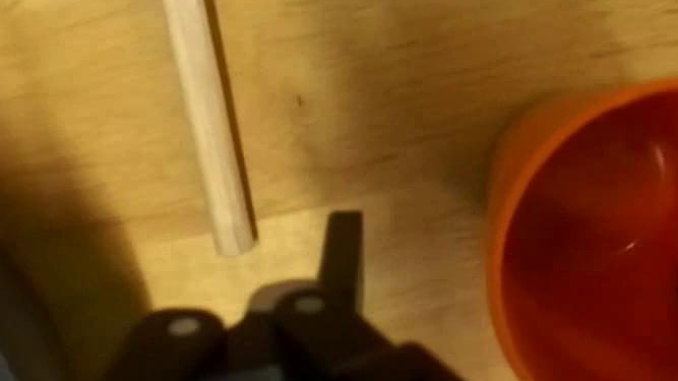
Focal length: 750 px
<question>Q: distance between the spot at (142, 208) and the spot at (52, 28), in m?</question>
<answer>Around 0.059 m.</answer>
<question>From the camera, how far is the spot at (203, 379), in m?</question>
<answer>Around 0.104 m.</answer>
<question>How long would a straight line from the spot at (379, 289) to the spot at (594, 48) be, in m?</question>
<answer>Around 0.097 m.</answer>
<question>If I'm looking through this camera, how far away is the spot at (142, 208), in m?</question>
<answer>Around 0.233 m.</answer>
